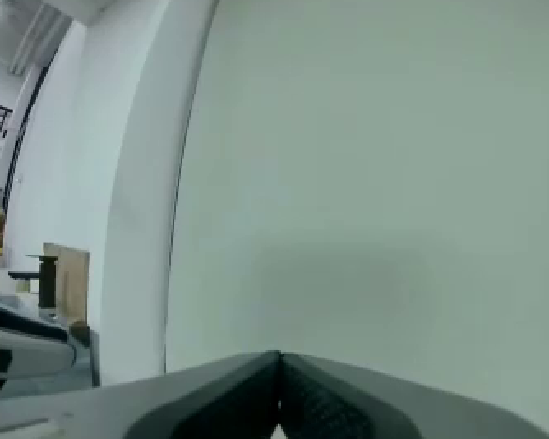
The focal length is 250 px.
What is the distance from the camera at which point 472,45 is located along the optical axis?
1.497 feet

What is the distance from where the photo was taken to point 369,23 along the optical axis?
0.60 metres

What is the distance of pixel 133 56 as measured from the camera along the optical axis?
806 millimetres

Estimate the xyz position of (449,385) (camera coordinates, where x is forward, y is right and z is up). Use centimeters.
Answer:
(38.0, 36.3, -34.0)

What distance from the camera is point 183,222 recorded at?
0.79 metres

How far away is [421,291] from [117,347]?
824 millimetres

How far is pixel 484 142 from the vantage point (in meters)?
0.43

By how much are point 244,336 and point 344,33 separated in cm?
91.0

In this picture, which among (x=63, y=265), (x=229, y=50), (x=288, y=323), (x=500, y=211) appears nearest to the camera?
(x=500, y=211)

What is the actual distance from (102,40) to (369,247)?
1761 mm

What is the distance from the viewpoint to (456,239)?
0.43m

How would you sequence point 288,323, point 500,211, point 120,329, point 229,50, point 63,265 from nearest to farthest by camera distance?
1. point 500,211
2. point 288,323
3. point 120,329
4. point 63,265
5. point 229,50

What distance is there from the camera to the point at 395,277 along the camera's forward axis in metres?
0.48

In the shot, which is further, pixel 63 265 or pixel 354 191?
pixel 63 265

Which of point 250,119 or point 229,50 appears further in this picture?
point 229,50

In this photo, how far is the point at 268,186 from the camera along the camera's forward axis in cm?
65.7

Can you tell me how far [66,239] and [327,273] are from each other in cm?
94.9

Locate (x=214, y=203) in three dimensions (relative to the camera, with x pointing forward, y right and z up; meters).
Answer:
(0.738, -0.181, 0.051)

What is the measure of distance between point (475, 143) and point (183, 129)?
0.91 m

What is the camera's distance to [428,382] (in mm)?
402

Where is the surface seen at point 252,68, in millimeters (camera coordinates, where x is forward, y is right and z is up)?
(765, -76, 508)

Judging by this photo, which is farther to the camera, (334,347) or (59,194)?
(59,194)

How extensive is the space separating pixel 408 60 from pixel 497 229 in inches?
18.23
